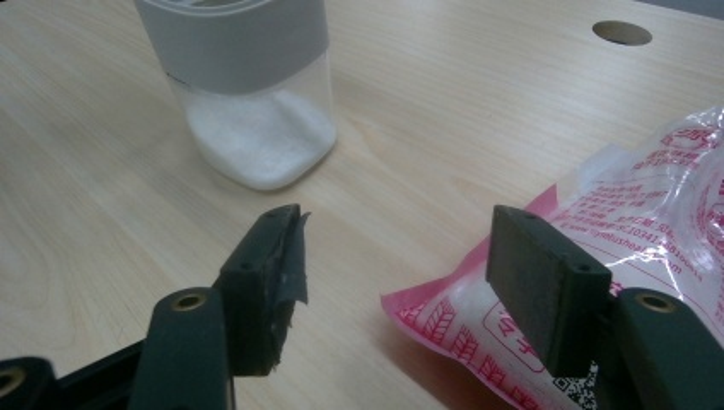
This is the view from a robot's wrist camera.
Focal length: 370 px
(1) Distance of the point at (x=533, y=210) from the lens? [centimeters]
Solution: 16 centimeters
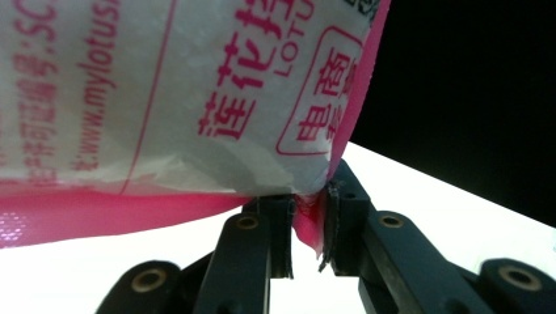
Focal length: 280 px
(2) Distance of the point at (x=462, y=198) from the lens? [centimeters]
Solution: 27 centimeters
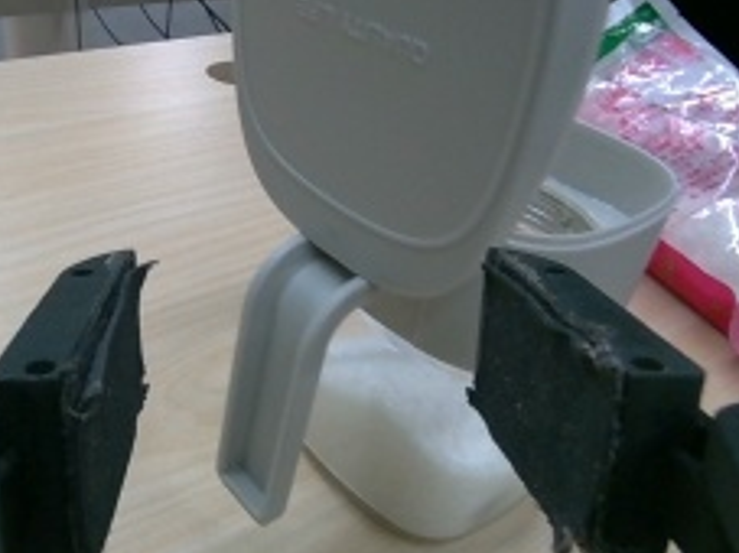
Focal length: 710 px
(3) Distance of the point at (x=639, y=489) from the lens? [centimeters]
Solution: 8 centimeters
